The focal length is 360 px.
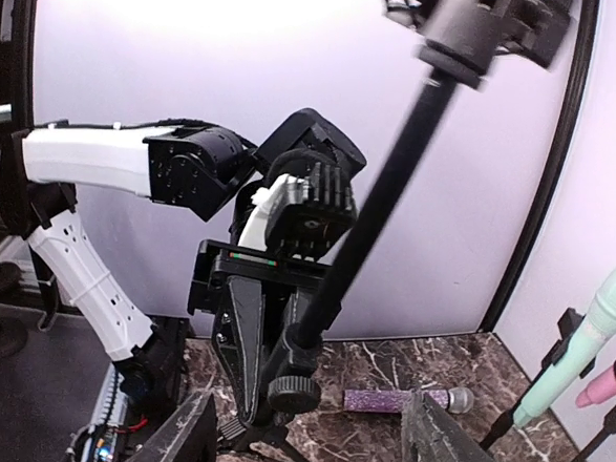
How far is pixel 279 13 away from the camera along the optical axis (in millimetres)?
462

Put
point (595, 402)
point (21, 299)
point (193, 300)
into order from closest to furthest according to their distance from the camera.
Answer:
point (193, 300) → point (595, 402) → point (21, 299)

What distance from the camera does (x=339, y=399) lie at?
0.568 meters

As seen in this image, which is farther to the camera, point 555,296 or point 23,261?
point 23,261

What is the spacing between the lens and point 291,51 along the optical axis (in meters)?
0.493

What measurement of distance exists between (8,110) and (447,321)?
1030 millimetres

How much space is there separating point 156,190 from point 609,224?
28.71 inches

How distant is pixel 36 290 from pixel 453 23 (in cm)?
86.7

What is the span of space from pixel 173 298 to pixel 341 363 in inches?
13.66

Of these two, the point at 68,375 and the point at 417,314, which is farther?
the point at 417,314

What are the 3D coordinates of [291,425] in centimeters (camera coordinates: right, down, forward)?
(-2.6, 30.3, 50.5)

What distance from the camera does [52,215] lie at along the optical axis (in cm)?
34.8

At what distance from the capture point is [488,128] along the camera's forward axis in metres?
0.602

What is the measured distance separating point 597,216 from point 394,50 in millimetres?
498

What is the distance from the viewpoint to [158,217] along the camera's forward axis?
586mm

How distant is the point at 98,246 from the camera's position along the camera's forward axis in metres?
0.586

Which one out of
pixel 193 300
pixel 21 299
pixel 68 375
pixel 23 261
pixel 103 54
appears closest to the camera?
pixel 193 300

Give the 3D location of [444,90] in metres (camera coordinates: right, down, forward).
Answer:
(0.036, -0.037, 0.085)

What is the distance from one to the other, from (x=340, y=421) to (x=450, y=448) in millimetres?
533

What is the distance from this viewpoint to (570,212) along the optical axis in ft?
2.006

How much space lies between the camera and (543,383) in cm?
30.8

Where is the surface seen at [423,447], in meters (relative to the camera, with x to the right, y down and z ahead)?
(0.029, 0.054, 0.076)

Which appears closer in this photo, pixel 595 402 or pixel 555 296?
pixel 595 402
